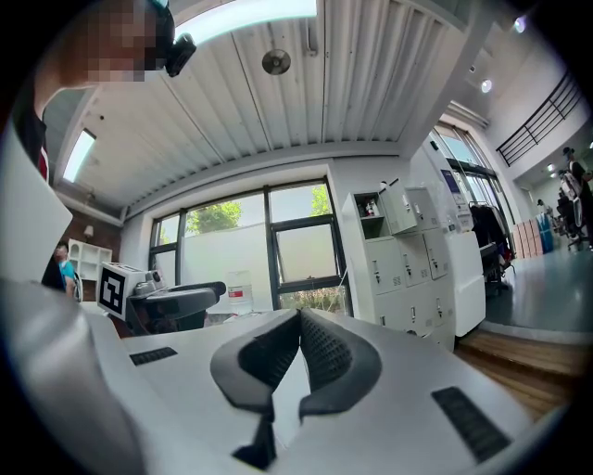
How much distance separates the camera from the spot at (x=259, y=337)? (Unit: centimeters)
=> 6.7
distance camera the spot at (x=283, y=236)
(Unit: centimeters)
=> 209.4
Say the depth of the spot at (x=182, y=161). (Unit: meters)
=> 1.707
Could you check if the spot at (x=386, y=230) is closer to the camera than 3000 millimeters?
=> Yes
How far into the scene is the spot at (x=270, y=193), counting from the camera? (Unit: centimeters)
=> 224.2
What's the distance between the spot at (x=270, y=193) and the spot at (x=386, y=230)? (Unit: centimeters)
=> 179.5
